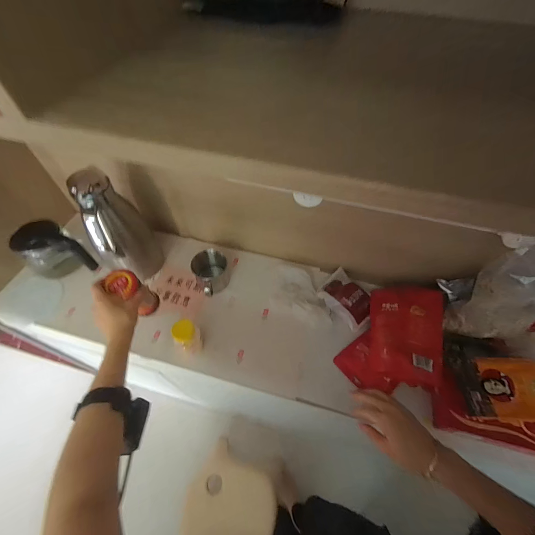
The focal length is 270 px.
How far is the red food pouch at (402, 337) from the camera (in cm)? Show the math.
Edge pixels: (409, 287), (409, 385)
Real size ≈ 23.1 cm
Size in pixels = 385 - 287 = 98 px
Depth = focal length · real size / size in pixels = 270 · 23.1 / 98 = 63.6 cm
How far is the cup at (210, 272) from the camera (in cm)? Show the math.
Edge pixels: (201, 250), (221, 291)
Real size ≈ 11.6 cm
Size in pixels = √((221 - 201)² + (291 - 250)²) = 46 px
Depth = focal length · real size / size in pixels = 270 · 11.6 / 46 = 68.1 cm
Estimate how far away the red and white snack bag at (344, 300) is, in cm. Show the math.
Edge pixels: (326, 280), (368, 320)
Real size ≈ 14.8 cm
Size in pixels = √((368 - 326)² + (320 - 280)²) = 58 px
Depth = focal length · real size / size in pixels = 270 · 14.8 / 58 = 68.9 cm
